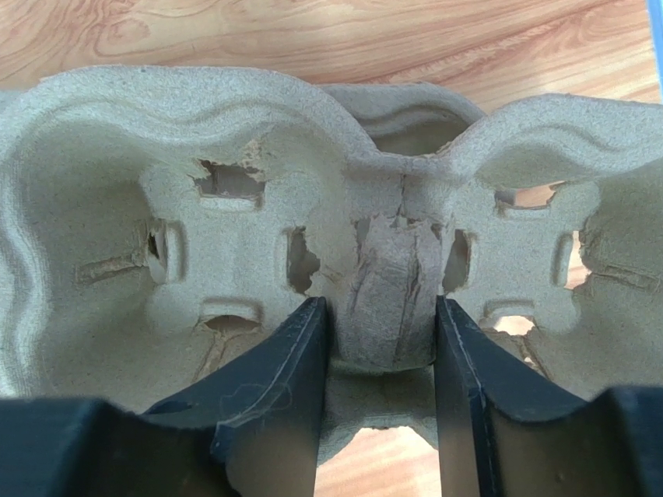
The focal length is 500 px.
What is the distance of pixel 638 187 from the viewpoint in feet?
0.468

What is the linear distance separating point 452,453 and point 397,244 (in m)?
0.047

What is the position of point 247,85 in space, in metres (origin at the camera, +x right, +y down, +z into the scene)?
(-0.018, -0.036, 0.115)

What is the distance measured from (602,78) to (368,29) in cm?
11.6

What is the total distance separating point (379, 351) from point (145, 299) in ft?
0.279

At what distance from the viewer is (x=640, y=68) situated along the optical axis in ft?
0.760

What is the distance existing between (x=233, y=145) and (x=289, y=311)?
6.2 centimetres

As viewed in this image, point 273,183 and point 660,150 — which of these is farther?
point 273,183

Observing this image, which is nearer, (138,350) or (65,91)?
(65,91)

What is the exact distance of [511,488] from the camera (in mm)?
57

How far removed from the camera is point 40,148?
12.7 cm

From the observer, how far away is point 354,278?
123mm

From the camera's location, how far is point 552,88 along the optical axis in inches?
9.13

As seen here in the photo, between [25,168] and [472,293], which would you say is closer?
[25,168]

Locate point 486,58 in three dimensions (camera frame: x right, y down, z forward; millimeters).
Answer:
(73, -89, 229)

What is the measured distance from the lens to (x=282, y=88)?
114 mm

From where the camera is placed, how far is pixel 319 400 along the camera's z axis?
0.130m
